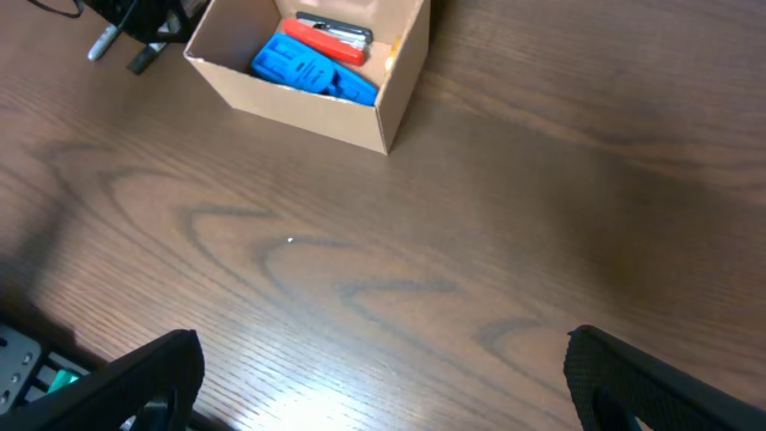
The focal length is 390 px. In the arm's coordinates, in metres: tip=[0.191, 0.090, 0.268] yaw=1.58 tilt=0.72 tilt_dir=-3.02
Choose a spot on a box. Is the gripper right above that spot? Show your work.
Box: at (241, 23)
Spot straight below the gripper: (410, 334)
Error right in the image ≈ -0.171 m
Error up in the image ≈ 0.313 m
Image right, in the arm's axes = (cos(yaw), sin(yaw)) = (cos(1.58), sin(1.58)) = (-0.009, 1.000)
Image up, in the arm's axes = (-sin(yaw), cos(yaw)) = (-1.000, -0.009)
Move = error right * image right + error up * image up = -0.171 * (-0.009, 1.000) + 0.313 * (-1.000, -0.009) = (-0.311, -0.174) m
Target = tip + move = (0.191, 0.090) + (-0.311, -0.174) = (-0.120, -0.084) m
Distance to move = sqrt((-0.311)^2 + (-0.174)^2) = 0.356 m
Lined up (within 0.02 m)? 0.356 >= 0.02, so no
